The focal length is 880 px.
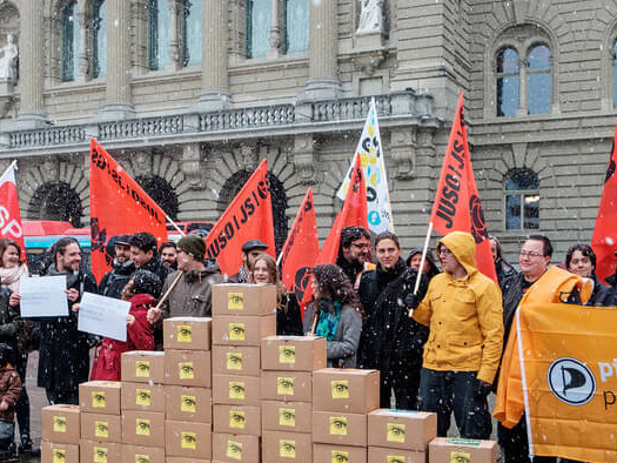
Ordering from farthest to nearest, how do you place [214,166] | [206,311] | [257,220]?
[214,166]
[257,220]
[206,311]

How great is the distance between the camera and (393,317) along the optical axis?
745 centimetres

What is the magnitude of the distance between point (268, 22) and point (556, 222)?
459 inches

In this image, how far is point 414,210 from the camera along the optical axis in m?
26.9

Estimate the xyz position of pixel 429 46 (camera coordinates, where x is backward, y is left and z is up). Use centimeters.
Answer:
(-2734, -357, 549)

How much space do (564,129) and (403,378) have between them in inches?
905

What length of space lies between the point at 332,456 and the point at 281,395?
54 centimetres

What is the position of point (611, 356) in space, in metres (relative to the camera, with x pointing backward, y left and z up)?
(-6.23, -2.07, -0.87)

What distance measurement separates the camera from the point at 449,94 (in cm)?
2757

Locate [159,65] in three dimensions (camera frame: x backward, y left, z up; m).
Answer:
(-32.39, 5.46, 6.04)

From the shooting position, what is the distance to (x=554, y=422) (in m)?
6.37

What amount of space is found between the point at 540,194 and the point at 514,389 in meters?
23.7

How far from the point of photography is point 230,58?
100 ft

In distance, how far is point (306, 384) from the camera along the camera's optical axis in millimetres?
6027

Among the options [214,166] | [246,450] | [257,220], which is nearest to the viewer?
[246,450]

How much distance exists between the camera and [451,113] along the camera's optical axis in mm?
27308

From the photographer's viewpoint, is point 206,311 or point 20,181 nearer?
point 206,311

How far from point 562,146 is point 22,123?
1933 cm

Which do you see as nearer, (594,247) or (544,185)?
(594,247)

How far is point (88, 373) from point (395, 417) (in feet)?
13.4

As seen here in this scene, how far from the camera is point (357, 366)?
7.60 meters

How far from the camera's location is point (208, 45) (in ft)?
99.6
